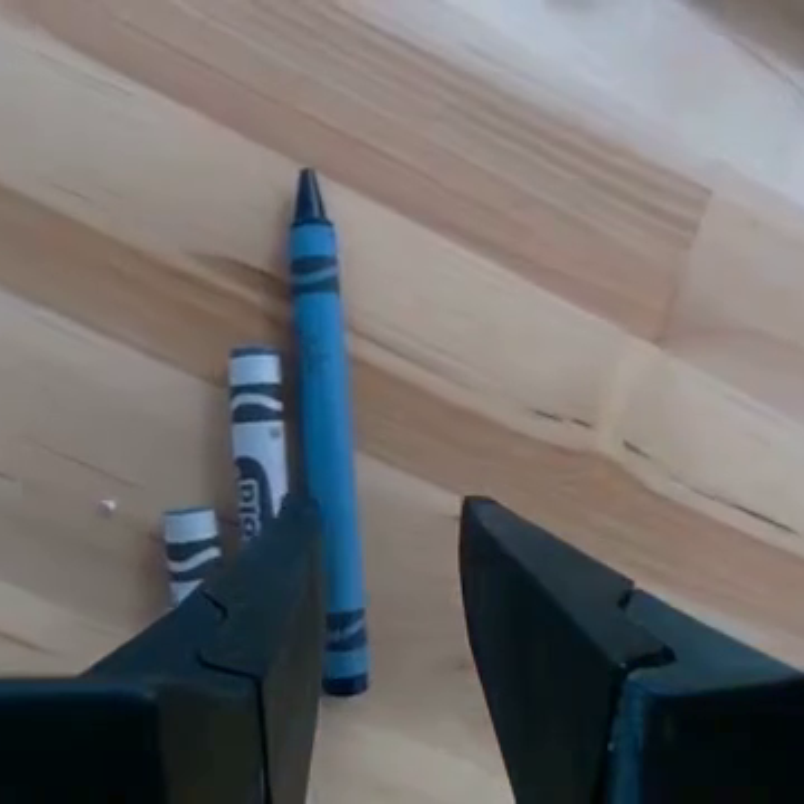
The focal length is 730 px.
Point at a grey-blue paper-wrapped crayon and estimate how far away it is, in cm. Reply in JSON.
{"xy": [255, 367], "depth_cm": 12.4}
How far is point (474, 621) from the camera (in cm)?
9.7
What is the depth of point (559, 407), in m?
0.140
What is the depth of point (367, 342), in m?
0.133
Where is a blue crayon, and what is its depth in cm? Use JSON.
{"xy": [329, 465], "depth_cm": 12.5}
